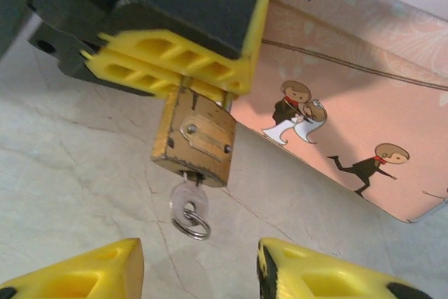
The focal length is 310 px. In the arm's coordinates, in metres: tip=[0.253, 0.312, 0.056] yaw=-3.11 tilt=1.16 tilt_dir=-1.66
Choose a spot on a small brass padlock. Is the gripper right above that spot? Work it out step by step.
Small brass padlock: pixel (194, 138)
Spot straight below the gripper: (173, 287)
Error right in the image ≈ -0.008 m, ignoring height (the point only appears right of the landing spot because of the viewpoint)
Error up in the image ≈ 0.021 m
Image right, in the arm's axes = (cos(yaw), sin(yaw)) = (cos(-3.11), sin(-3.11)) = (-1.000, -0.032)
Image up, in the arm's axes = (-sin(yaw), cos(yaw)) = (0.032, -1.000)
Move = error right × image right + error up × image up = -0.008 × (-1.000, -0.032) + 0.021 × (0.032, -1.000) = (0.009, -0.021) m
Goal = tip + move = (0.253, 0.312) + (0.009, -0.021) = (0.262, 0.291) m
Distance to move = √(0.009² + (-0.021)²) = 0.023 m
Lined up (within 0.02 m)? 0.023 ≥ 0.02, so no
